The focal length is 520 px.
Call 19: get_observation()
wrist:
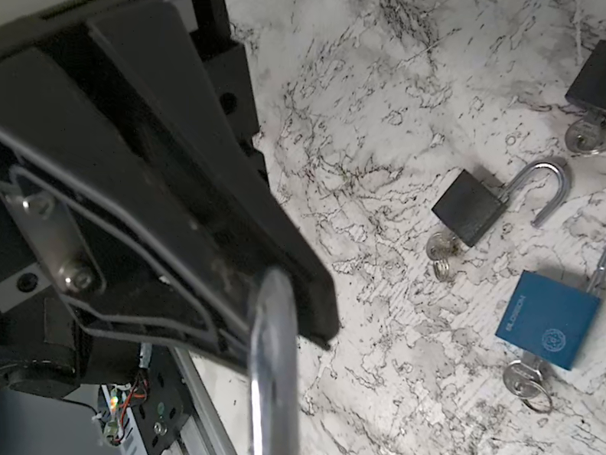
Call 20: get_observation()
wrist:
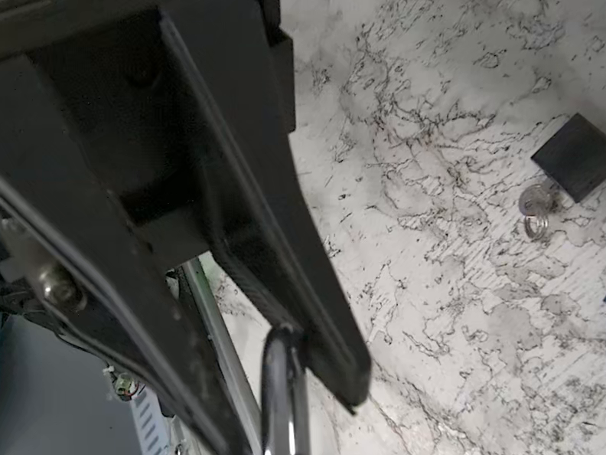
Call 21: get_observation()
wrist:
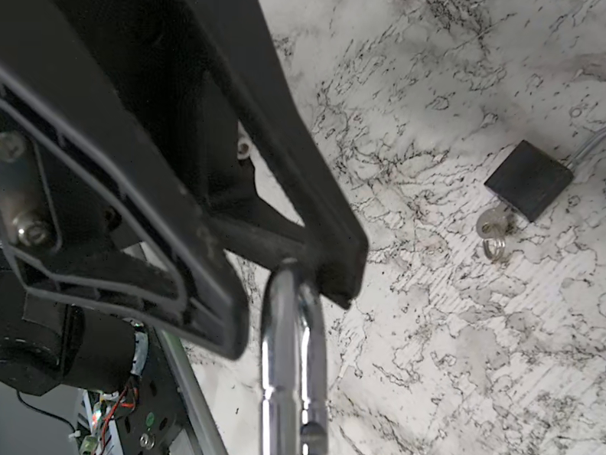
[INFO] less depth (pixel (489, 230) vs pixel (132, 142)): pixel (132, 142)
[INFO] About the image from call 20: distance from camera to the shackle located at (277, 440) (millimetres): 79
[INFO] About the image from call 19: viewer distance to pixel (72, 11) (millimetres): 118
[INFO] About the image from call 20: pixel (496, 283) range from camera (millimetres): 271
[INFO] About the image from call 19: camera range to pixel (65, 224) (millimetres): 118
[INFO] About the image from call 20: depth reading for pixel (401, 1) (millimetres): 387
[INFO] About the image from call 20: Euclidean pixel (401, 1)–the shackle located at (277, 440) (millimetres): 364
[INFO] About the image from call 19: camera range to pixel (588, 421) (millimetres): 233
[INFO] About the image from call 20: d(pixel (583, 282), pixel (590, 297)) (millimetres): 8
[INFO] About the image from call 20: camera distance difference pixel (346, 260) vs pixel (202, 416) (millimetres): 268
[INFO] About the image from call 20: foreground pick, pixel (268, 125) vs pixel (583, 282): pixel (268, 125)
